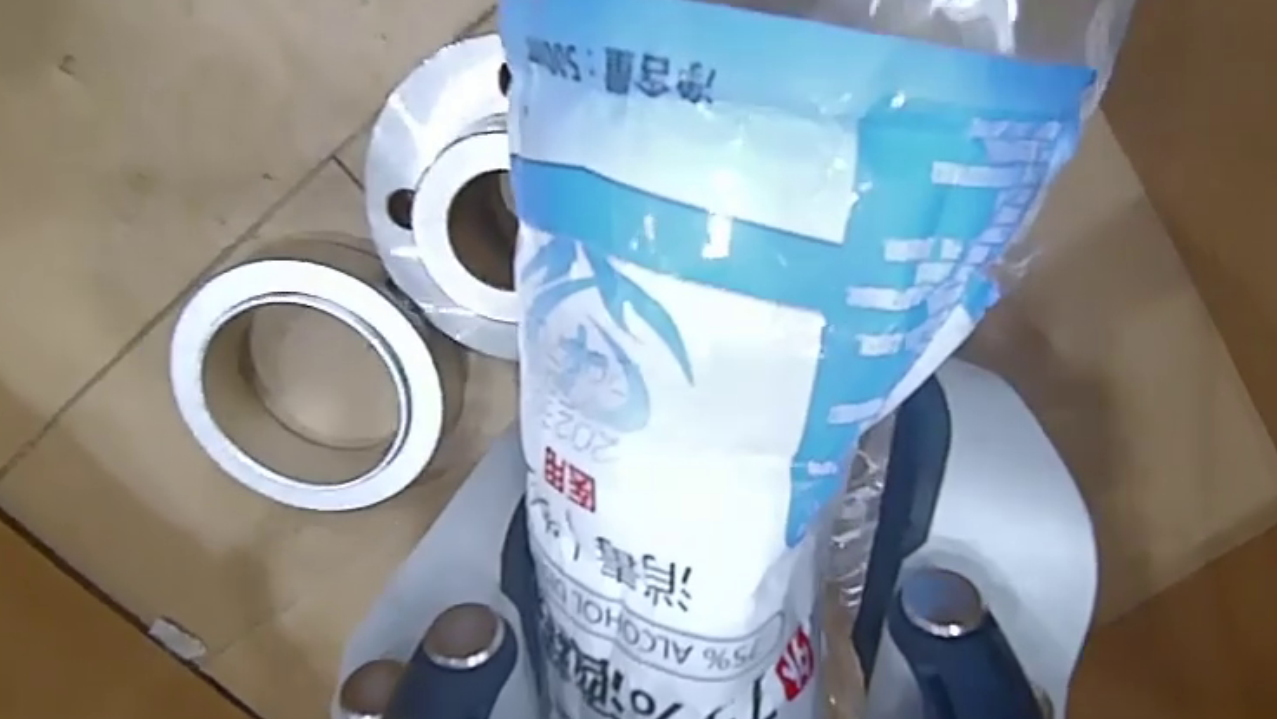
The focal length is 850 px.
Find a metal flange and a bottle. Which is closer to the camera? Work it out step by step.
Metal flange: pixel (434, 200), depth ≈ 14.2 cm
Bottle: pixel (802, 164), depth ≈ 6.4 cm
Depths: 6.4 < 14.2
Closer to the camera: bottle
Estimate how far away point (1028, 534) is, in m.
0.095
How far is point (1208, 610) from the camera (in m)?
0.178
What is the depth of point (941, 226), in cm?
6.7
